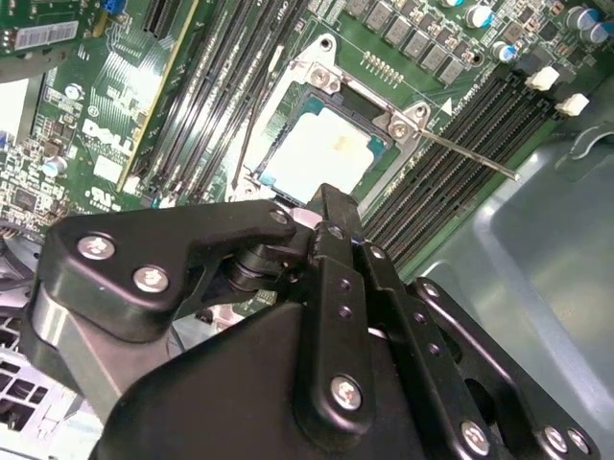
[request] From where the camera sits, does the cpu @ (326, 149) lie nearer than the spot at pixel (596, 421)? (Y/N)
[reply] N.
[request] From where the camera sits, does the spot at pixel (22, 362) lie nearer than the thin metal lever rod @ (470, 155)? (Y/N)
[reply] N.
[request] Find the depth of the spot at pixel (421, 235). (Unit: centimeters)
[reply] 22.4
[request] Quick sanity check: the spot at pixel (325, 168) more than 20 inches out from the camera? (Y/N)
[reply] N.
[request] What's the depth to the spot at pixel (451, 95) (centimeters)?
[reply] 18.3
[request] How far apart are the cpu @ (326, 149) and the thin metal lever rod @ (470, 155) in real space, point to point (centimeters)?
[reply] 7.3
